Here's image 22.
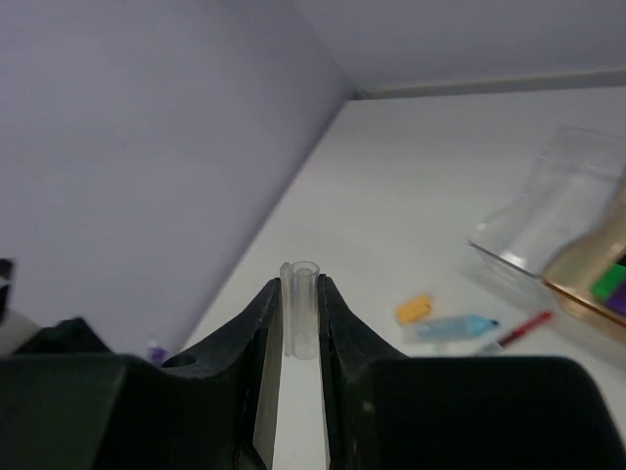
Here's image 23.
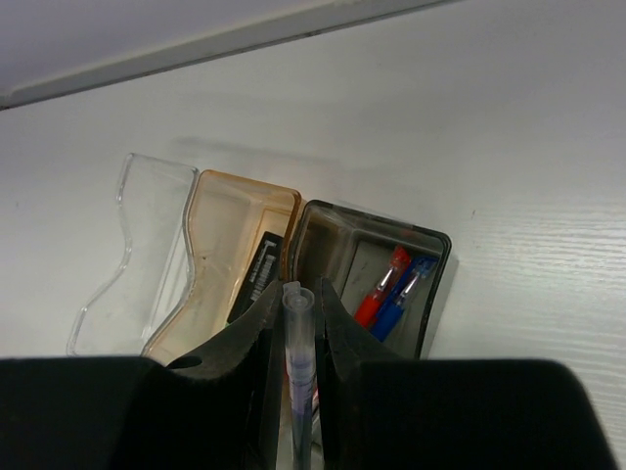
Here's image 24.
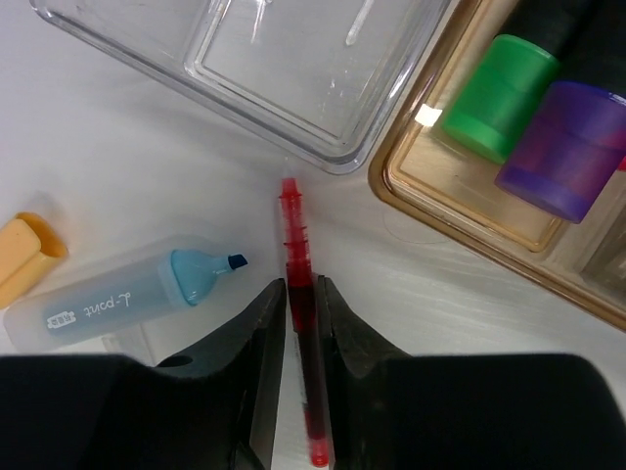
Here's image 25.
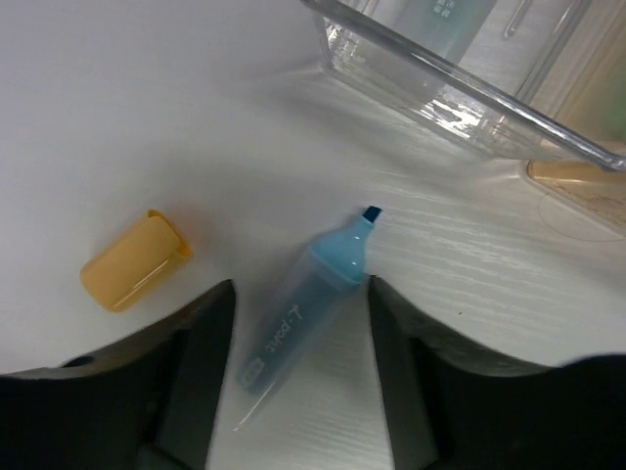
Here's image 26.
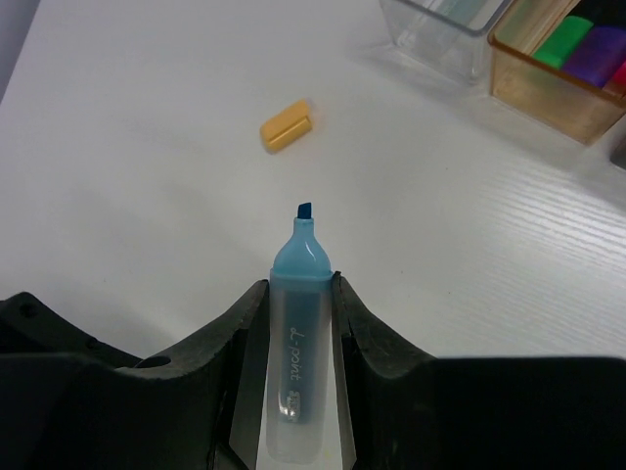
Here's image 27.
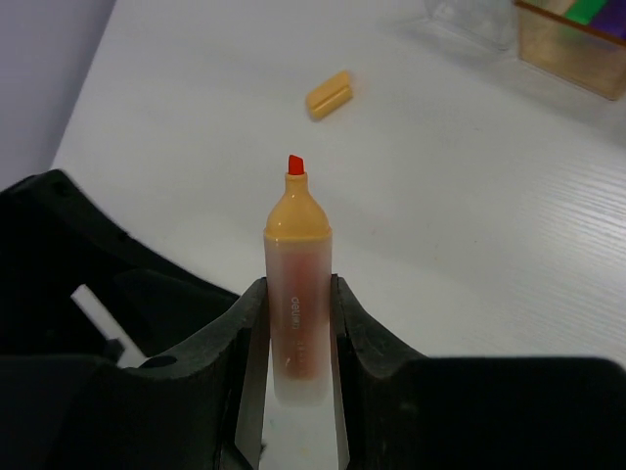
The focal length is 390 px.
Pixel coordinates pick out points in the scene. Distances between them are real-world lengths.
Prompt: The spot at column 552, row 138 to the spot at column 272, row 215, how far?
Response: 23cm

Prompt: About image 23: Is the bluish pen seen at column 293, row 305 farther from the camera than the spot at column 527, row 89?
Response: No

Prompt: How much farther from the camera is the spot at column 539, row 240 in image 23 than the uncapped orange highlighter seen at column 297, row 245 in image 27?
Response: 9cm

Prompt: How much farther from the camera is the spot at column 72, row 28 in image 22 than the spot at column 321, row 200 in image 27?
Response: 20cm

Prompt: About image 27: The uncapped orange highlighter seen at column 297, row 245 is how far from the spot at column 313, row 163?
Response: 22cm

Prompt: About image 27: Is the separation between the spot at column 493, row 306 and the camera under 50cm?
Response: Yes

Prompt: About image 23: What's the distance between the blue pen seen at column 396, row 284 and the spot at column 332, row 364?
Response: 17cm

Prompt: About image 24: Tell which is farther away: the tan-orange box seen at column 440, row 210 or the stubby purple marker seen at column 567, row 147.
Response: The tan-orange box

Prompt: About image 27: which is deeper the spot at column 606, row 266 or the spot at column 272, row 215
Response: The spot at column 606, row 266

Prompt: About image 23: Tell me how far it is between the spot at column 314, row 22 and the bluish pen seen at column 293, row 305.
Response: 27cm

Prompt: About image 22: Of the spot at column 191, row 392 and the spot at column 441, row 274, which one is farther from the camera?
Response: The spot at column 441, row 274

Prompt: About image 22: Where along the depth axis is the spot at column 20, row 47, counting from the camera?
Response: 50cm

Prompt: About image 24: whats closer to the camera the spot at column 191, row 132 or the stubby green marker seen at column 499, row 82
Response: The stubby green marker seen at column 499, row 82

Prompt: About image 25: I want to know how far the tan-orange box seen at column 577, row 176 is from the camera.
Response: 13cm

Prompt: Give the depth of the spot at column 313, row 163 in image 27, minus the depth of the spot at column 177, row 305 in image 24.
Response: 19cm

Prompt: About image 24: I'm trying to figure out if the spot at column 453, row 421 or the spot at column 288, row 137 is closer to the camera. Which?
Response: The spot at column 453, row 421

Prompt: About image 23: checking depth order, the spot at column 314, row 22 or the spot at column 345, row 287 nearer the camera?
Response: The spot at column 345, row 287

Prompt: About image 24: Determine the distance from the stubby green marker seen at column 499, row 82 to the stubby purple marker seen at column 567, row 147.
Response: 3cm

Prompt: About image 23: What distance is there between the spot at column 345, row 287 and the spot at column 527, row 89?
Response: 16cm

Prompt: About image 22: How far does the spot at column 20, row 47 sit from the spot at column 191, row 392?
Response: 65cm

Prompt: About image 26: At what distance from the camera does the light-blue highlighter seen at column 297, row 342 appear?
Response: 14cm

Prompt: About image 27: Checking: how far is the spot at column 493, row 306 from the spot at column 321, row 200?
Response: 16cm

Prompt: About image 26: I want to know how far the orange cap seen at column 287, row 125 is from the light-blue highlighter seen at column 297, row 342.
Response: 20cm

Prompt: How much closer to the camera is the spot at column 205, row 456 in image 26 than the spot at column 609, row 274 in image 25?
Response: 8cm

